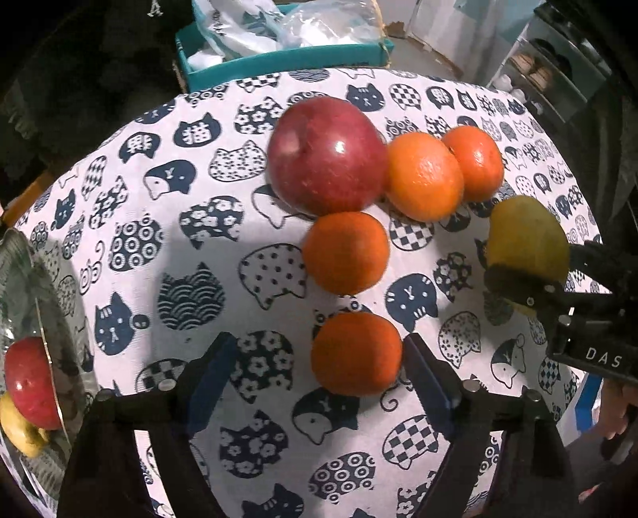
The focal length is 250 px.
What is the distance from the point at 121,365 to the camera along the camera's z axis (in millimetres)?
98

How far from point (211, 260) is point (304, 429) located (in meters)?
0.109

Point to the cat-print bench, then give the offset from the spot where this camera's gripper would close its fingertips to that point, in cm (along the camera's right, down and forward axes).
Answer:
(199, 255), offset (-6.7, -4.2, -0.2)

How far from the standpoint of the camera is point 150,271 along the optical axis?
0.117 m

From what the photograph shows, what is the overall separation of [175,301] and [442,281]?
0.174m

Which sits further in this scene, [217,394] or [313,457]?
[313,457]

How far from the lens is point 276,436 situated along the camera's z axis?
0.360ft

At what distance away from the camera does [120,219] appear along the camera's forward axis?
0.387 feet

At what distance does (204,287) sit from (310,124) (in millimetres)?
102

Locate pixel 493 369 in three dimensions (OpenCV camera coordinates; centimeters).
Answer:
(13.3, 7.6, 13.8)

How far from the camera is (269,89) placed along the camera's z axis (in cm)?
16.7

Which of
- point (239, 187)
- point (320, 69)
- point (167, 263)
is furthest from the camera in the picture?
point (320, 69)

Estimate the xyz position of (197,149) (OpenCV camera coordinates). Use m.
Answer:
(-0.090, -0.089, 0.151)

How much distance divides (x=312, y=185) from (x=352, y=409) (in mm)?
124

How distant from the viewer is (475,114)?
0.703ft

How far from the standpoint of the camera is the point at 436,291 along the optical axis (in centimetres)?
15.8

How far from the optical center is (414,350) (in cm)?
9.6

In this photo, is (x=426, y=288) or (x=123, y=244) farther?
(x=426, y=288)
